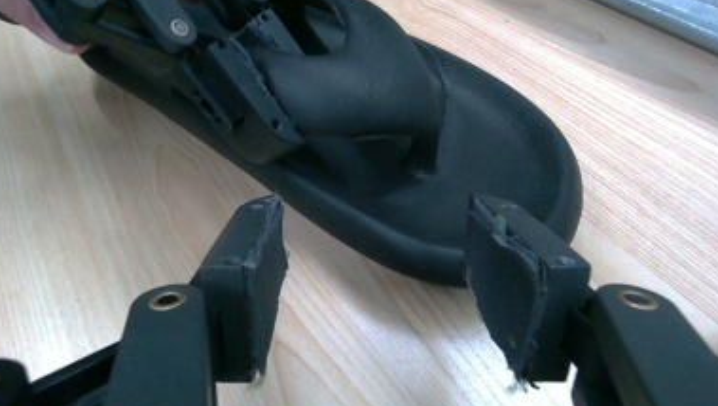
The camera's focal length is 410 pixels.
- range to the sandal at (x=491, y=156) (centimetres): 16.9
